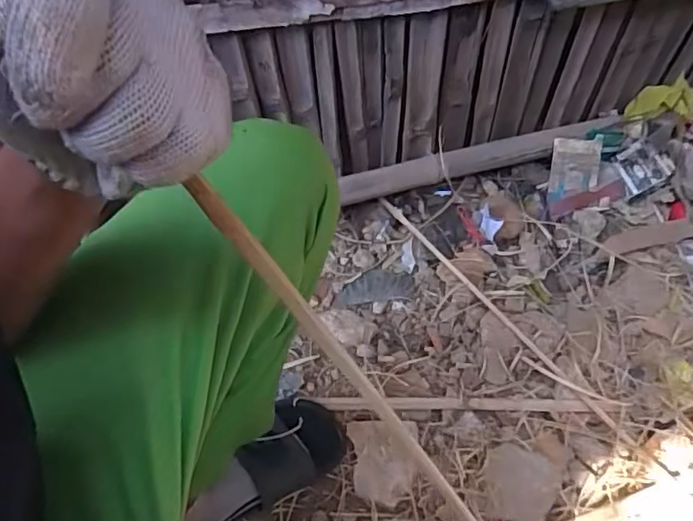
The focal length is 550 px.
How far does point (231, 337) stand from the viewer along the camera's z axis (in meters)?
0.394

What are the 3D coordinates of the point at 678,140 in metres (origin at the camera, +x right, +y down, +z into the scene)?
(0.525, -0.190, 0.886)

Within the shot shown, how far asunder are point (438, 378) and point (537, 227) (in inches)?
11.70

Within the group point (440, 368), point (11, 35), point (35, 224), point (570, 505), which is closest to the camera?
point (11, 35)

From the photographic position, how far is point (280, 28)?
2.164 ft

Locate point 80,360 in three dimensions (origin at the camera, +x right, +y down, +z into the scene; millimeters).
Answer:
(-186, 70, 383)

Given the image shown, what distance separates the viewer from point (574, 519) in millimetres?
675

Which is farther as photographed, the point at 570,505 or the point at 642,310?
the point at 642,310

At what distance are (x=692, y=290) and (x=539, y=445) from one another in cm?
32.4

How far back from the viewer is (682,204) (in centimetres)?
85.2

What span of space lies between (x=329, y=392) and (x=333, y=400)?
18 mm

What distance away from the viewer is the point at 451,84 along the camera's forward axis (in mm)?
793

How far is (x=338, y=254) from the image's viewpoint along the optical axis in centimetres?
91.0

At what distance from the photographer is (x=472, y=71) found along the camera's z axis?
789 mm

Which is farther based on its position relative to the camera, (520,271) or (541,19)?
(520,271)

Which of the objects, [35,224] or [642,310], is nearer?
[35,224]

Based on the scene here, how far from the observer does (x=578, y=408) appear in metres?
0.740

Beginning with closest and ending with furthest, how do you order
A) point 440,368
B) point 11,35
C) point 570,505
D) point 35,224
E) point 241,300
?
point 11,35
point 35,224
point 241,300
point 570,505
point 440,368

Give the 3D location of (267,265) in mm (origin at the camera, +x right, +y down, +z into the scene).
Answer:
(-42, 3, 288)

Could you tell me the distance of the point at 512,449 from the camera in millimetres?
724

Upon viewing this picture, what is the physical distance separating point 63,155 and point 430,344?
65.1 centimetres

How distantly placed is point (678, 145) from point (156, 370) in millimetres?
866

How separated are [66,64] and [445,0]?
59.1 centimetres
